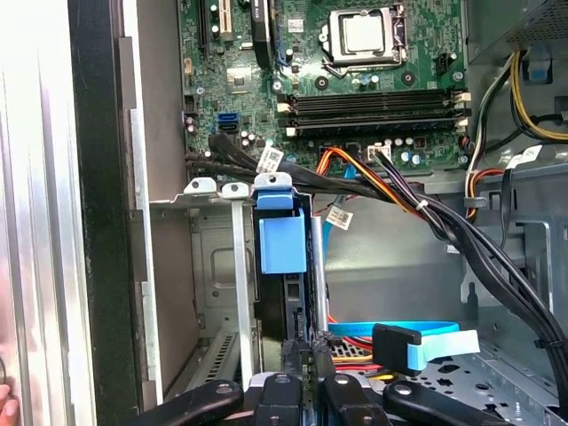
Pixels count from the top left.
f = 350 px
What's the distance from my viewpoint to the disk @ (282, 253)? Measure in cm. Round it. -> Around 16 centimeters
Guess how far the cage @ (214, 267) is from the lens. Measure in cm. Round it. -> Around 32 centimeters
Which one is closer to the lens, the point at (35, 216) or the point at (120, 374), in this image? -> The point at (120, 374)
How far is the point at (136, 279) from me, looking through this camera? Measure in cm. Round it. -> Around 15 centimeters
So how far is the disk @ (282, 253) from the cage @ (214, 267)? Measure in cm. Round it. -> Around 17 centimeters
